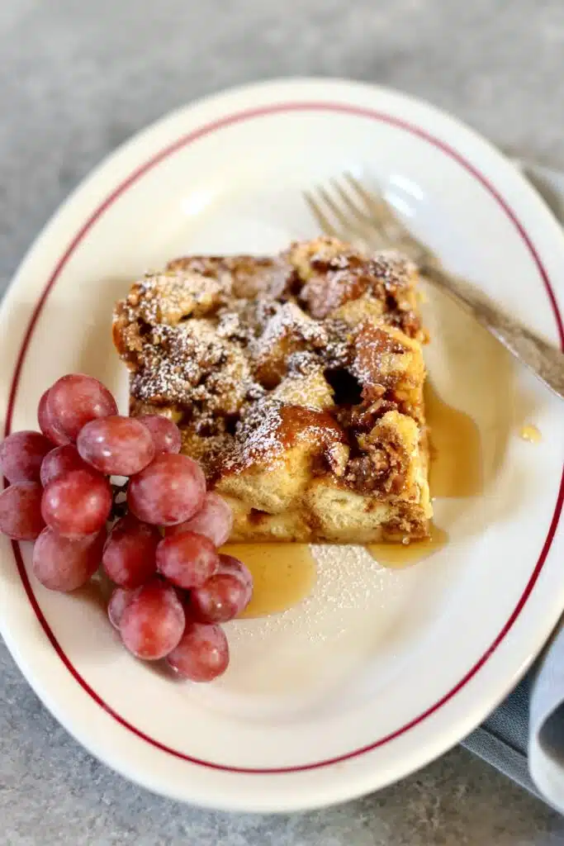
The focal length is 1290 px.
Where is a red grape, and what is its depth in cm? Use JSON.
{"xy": [116, 445], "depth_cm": 36.4}
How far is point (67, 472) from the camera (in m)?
0.369
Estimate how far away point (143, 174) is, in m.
0.481
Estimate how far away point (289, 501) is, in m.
0.403
